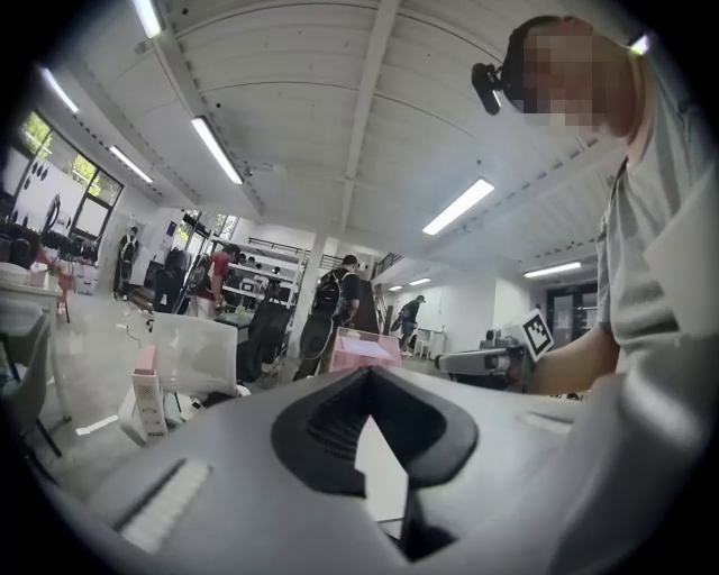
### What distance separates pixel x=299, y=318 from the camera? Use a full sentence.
Relative to the camera, pixel x=299, y=318 sits at a depth of 318.4 centimeters.

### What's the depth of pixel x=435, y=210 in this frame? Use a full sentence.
The z-distance from the camera to pixel x=435, y=210 is 241.3 centimeters.

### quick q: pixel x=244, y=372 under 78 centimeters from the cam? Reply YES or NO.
NO

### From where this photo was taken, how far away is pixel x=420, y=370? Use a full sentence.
In this image, the depth of pixel x=420, y=370 is roughly 354.5 centimeters.

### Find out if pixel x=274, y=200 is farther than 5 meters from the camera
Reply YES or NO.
NO

